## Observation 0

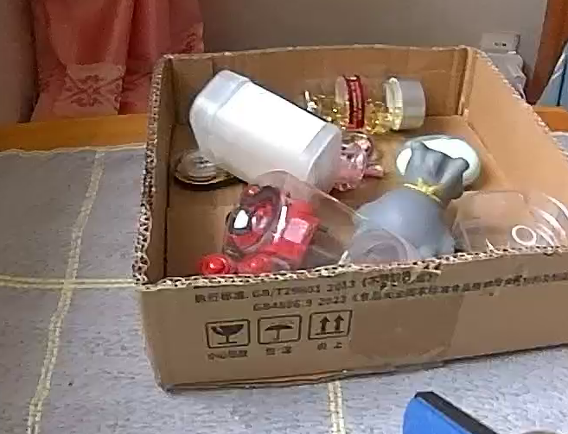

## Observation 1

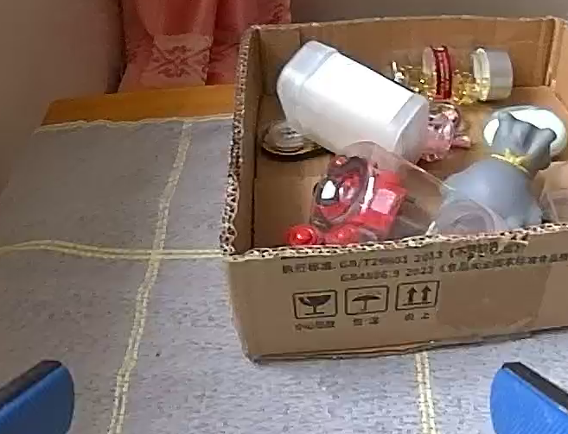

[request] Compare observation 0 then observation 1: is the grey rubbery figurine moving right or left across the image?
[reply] right
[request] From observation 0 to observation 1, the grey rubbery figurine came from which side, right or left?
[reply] left
